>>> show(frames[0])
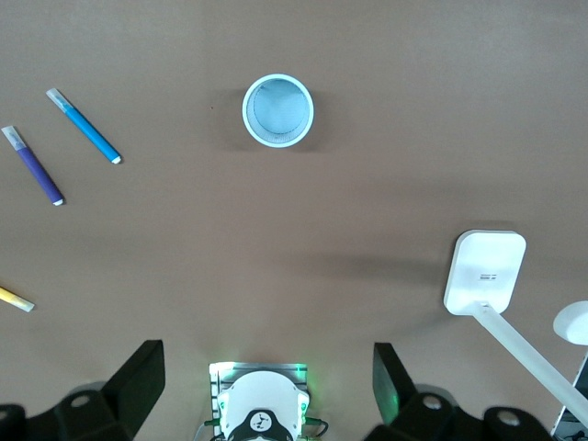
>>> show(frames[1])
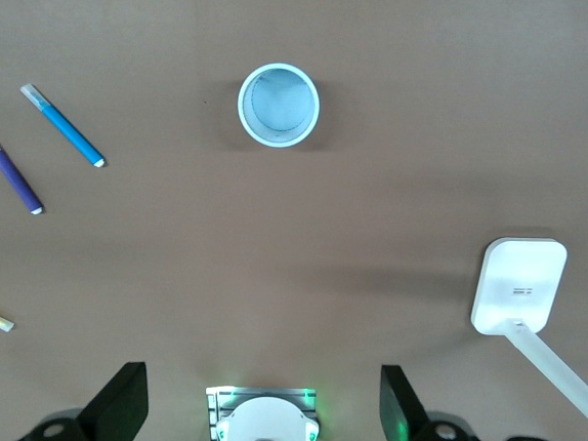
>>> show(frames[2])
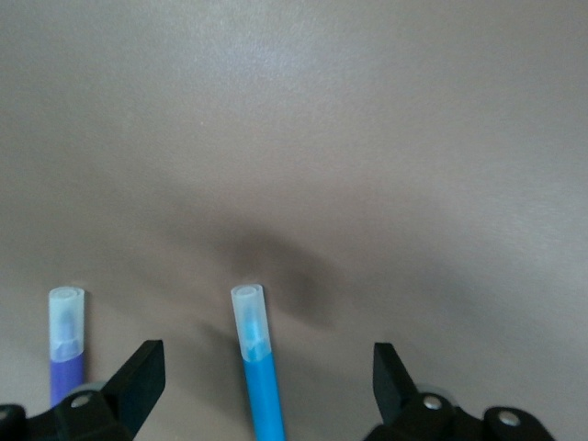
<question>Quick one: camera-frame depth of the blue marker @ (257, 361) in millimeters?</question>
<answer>Approximately 176 millimetres.</answer>
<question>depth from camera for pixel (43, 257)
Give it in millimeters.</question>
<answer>It's about 184 millimetres away.</answer>
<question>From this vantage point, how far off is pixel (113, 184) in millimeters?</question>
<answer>It's 173 millimetres away.</answer>
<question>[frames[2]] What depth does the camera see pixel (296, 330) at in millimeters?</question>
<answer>Roughly 183 millimetres.</answer>
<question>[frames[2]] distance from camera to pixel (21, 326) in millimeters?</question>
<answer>Depth: 194 millimetres.</answer>
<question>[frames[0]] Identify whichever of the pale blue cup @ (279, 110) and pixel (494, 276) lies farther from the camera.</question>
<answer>Pixel (494, 276), it's more distant.</answer>
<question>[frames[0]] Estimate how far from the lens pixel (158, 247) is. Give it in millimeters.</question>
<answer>Estimated at 617 millimetres.</answer>
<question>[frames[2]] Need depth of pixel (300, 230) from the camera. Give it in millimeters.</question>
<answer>I'd say 171 millimetres.</answer>
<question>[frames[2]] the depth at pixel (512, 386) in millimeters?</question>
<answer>Roughly 181 millimetres.</answer>
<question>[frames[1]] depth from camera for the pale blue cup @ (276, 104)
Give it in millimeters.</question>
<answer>Somewhere near 527 millimetres.</answer>
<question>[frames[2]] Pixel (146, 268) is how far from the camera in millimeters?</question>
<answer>That's 181 millimetres.</answer>
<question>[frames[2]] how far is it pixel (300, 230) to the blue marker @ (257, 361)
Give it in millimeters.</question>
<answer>My estimate is 69 millimetres.</answer>
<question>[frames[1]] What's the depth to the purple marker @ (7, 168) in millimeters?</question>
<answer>556 millimetres from the camera.</answer>
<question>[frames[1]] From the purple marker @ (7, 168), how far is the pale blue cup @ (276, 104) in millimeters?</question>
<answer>approx 391 millimetres</answer>
